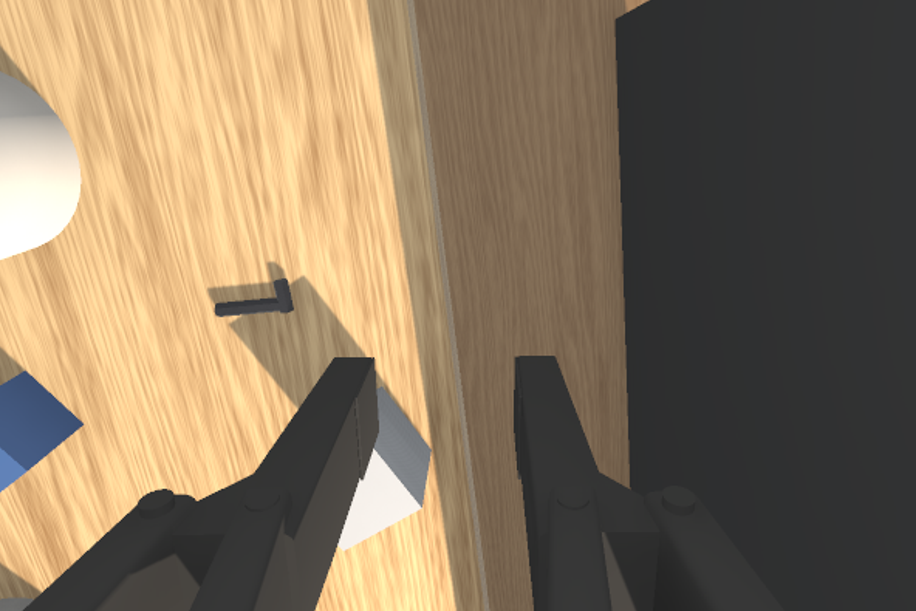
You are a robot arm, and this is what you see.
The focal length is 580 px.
Input: Is the block near (25,427) to the gripper's left or to its right?
Output: Left.
Input: on the wrist cam picture how far up or down is the cube near (389,477) from where the fingers aim
[cm] Roughly is fine.
Output: 9 centimetres down.
Input: how far ahead of the gripper tips is the hex key along its axis
[cm] Roughly is fine.
Output: 14 centimetres.
Input: What distance along the pointing axis separates the jaws from the cube near (389,477)? [cm] Roughly is fine.
Output: 10 centimetres.
Input: Along the line the hand is pointing, how far ahead of the fingertips does the spot at pixel (68,347) lie? [cm] Roughly is fine.
Output: 14 centimetres.
Input: Operator question: how far should I jog the arm left/right and up/down to center on the spot at pixel (347,573)? [cm] Roughly is fine.
Output: 7 centimetres to the left, then 19 centimetres down.
Input: Compute the distance along the gripper's forward axis from the finger tips to the block near (25,427). [cm] Roughly is fine.
Output: 12 centimetres.
